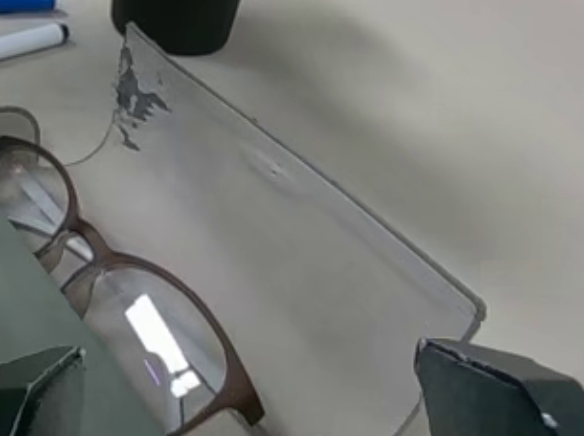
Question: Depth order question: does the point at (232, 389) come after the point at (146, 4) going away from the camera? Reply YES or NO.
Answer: NO

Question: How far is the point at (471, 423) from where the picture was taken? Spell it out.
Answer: Ninety millimetres

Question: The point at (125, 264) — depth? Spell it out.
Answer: Two hundred twenty-one millimetres

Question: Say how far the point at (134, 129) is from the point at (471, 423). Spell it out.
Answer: Two hundred seven millimetres

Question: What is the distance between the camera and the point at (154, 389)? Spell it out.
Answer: One hundred eighty-six millimetres

